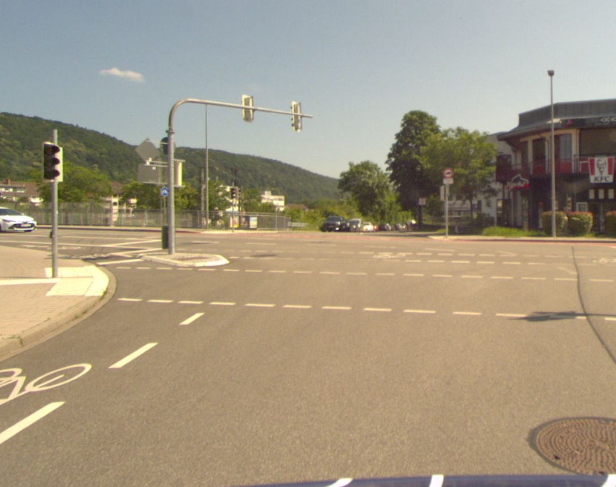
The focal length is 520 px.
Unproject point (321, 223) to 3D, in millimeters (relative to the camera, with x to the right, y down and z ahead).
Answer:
(1902, -1948, 53003)

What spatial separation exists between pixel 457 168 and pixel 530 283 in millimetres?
26168

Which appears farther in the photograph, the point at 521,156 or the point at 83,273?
the point at 521,156

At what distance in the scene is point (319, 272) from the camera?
13994mm

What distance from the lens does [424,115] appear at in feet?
166

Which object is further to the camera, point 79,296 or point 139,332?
point 79,296

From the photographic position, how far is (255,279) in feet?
43.5

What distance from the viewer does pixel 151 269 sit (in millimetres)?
16570

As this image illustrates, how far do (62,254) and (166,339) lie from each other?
15348 mm

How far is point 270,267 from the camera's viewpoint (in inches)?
620

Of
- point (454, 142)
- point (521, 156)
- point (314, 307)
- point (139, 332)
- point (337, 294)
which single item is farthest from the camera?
point (521, 156)

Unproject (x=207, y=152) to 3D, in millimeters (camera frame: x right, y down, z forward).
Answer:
(-6572, -6604, 40145)

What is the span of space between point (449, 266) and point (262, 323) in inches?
290

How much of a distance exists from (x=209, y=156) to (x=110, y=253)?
19723mm

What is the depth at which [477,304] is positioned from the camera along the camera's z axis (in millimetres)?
8446

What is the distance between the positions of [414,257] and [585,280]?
6.85 meters

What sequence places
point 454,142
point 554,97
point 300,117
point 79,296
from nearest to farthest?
1. point 79,296
2. point 300,117
3. point 554,97
4. point 454,142

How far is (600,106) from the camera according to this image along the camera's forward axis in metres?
30.0

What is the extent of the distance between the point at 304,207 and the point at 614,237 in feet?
114

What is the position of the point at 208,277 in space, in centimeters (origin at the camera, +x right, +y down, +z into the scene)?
(-220, 81, 1394)

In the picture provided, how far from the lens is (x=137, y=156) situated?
696 inches

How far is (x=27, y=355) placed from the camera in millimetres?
7501

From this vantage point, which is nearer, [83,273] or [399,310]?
[399,310]
